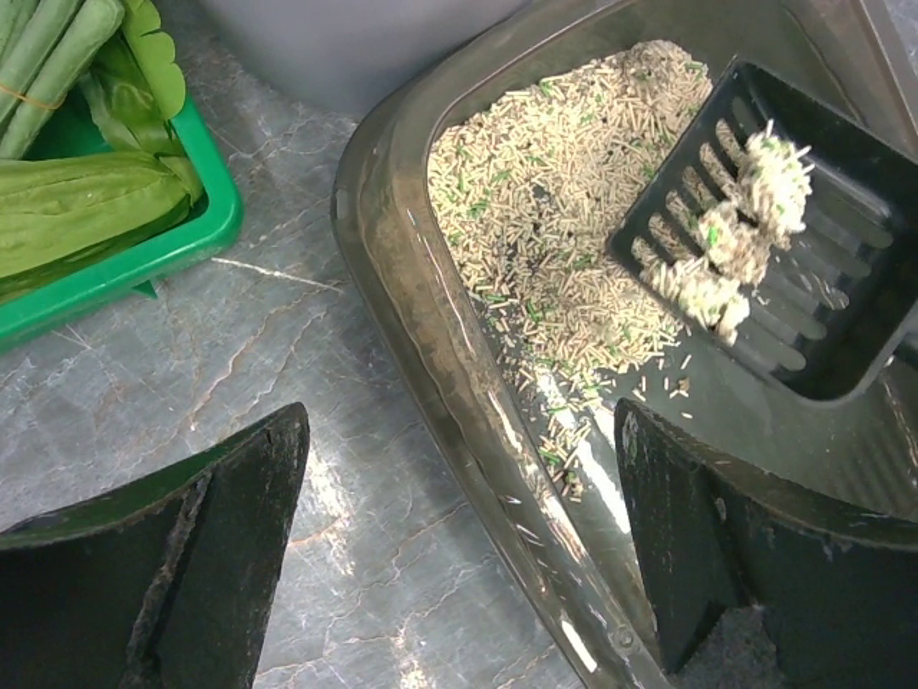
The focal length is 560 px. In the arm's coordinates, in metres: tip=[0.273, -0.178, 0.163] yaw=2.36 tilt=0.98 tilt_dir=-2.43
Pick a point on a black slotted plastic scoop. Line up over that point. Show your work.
Black slotted plastic scoop: pixel (834, 307)
Going straight down, the gripper lands at: (441, 415)
Offset right in the picture ≈ 0.162 m
Offset up in the picture ≈ 0.043 m
Picture right, in the arm's axes = (cos(yaw), sin(yaw)) = (cos(2.36), sin(2.36)) = (-0.710, 0.704)
Picture up, in the arm's axes = (-sin(yaw), cos(yaw)) = (-0.704, -0.710)
Move = offset right × picture right + offset up × picture up = 0.162 × (-0.710, 0.704) + 0.043 × (-0.704, -0.710) = (-0.145, 0.084) m
Target = tip + move = (0.273, -0.178) + (-0.145, 0.084) = (0.128, -0.094) m
Length of the move = √((-0.145)² + 0.084²) = 0.168 m
Already lined up (within 0.02 m)? 0.168 ≥ 0.02, so no
